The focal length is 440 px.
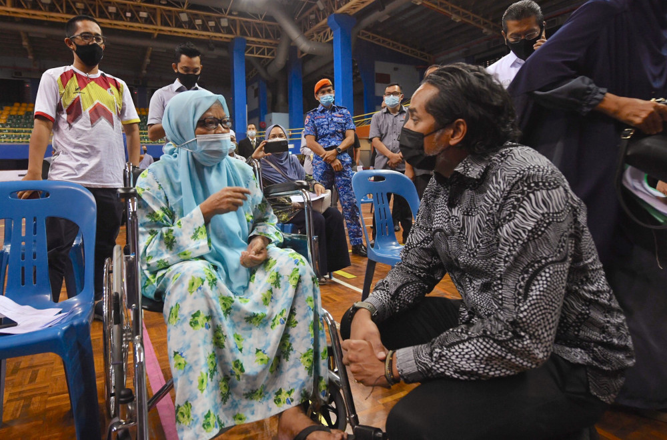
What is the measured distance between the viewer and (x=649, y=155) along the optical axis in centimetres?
116

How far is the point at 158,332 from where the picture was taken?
2.31m

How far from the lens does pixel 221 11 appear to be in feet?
39.1

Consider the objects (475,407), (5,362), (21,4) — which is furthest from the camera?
(21,4)

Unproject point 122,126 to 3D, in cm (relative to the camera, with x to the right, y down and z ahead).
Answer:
(-114, -51, 238)

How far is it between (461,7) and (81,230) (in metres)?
11.2

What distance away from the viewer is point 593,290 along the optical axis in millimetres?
908

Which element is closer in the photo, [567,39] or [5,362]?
[567,39]

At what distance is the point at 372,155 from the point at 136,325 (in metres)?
4.63

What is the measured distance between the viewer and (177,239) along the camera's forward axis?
51.2 inches

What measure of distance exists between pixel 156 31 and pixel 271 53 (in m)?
3.52

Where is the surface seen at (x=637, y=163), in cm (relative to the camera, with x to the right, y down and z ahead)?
(83, -16, 119)

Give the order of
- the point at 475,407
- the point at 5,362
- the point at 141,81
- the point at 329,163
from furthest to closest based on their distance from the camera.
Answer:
1. the point at 141,81
2. the point at 329,163
3. the point at 5,362
4. the point at 475,407

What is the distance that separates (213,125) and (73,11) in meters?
12.0

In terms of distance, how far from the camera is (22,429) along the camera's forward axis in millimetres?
1425

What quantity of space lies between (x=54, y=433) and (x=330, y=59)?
40.4 feet

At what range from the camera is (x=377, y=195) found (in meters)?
2.33

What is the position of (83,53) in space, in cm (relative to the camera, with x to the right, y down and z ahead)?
(-118, -78, 206)

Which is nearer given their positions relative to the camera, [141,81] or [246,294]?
[246,294]

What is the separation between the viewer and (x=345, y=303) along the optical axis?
2.62 metres

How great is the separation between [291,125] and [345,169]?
34.6 feet

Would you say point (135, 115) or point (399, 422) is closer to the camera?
point (399, 422)

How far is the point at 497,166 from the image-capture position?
3.12ft
